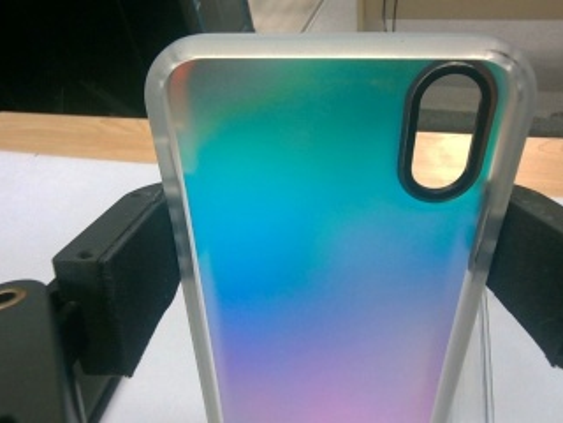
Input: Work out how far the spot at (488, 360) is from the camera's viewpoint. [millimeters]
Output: 223 mm.
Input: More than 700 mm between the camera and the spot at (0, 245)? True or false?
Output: False.
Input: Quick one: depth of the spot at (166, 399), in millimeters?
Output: 247 mm.
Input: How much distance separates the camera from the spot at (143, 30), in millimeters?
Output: 1281 mm.
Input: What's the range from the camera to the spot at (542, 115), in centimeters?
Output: 145.1 cm.
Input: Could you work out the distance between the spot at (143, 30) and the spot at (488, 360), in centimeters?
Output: 138.8 cm.
